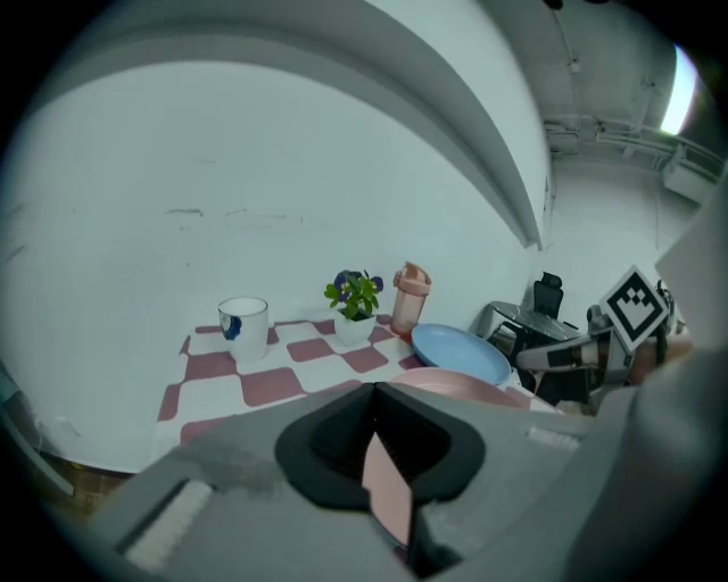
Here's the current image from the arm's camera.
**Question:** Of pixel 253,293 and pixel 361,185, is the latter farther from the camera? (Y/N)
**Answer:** Y

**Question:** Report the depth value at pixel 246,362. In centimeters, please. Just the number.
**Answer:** 23.1

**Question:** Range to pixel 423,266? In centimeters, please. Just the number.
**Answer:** 60.3

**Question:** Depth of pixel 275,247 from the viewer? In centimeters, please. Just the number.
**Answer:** 32.9

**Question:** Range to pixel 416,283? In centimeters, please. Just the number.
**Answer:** 39.5

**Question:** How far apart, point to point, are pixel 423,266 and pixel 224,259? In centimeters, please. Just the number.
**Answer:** 58.6

